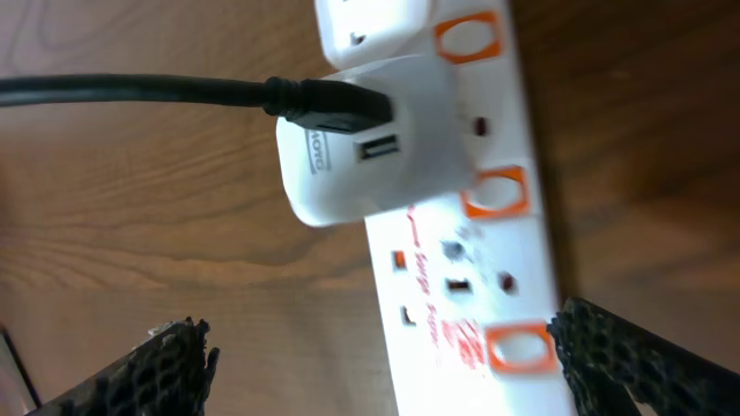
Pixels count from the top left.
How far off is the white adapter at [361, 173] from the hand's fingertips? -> about 51 millimetres
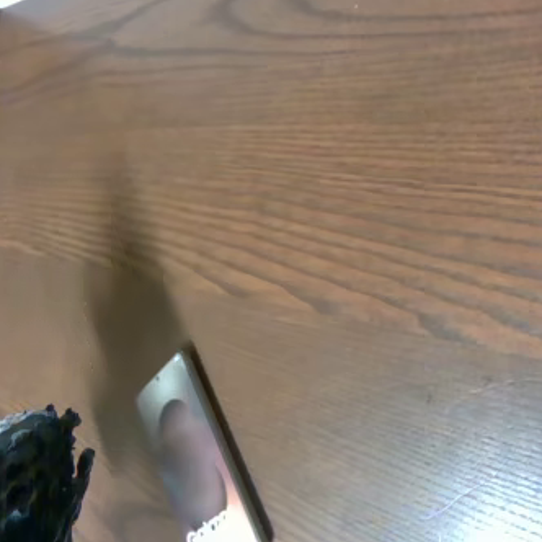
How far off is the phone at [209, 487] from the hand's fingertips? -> about 347 millimetres
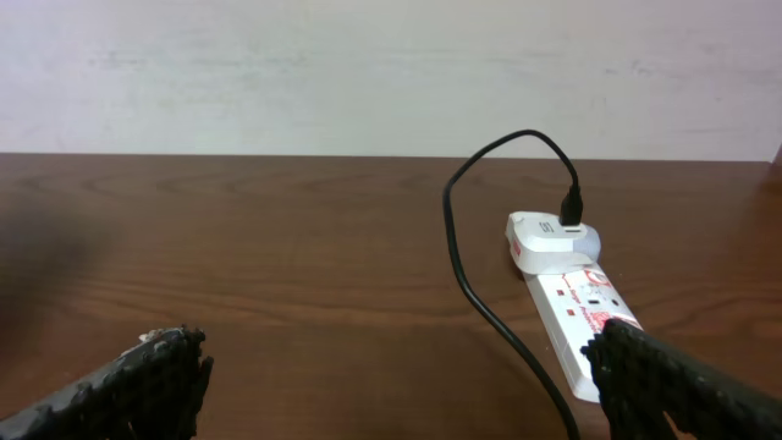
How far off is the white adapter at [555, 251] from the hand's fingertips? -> about 272 millimetres
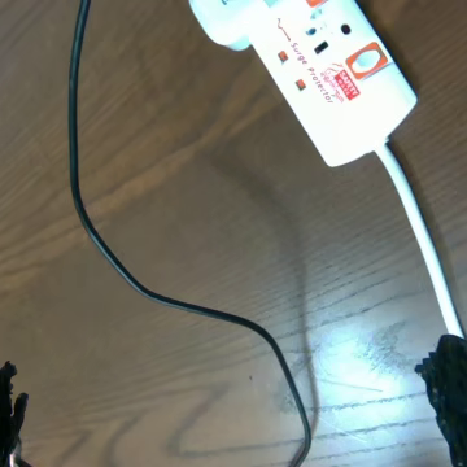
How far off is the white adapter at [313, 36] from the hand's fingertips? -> about 246 millimetres
